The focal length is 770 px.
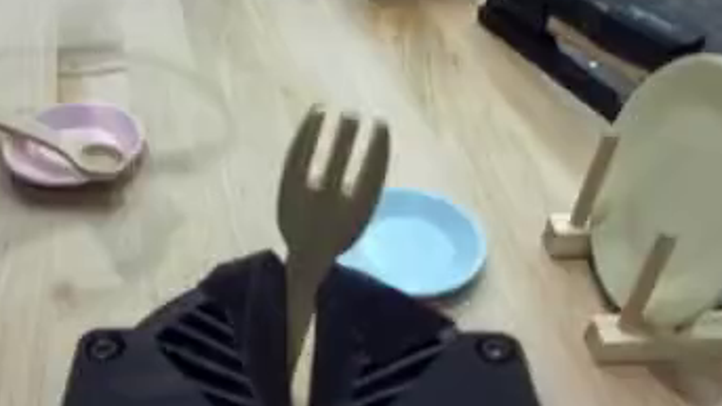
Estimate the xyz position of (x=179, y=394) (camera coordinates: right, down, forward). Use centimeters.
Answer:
(-3.2, 3.4, 13.2)

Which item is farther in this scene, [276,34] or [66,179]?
[276,34]

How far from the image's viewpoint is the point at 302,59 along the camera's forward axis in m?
0.54

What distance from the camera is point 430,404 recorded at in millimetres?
134

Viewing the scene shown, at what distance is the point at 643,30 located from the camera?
470 millimetres

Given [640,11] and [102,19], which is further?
[102,19]

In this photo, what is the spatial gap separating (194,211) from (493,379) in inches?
11.41

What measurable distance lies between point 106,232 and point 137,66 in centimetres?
17.2

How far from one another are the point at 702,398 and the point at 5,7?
0.53 m

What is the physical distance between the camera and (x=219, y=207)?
41.0 centimetres

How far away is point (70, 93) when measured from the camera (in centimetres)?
48.9

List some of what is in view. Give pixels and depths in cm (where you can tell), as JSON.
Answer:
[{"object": "wooden spoon", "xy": [57, 144], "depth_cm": 42.2}, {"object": "wooden fork", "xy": [327, 181]}]

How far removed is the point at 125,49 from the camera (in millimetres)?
538

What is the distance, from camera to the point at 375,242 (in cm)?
39.2

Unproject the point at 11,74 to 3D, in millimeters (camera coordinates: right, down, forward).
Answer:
(-233, -86, 501)

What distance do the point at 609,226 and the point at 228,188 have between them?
0.648 feet

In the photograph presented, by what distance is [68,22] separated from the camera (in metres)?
0.56

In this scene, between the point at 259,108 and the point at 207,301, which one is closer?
the point at 207,301
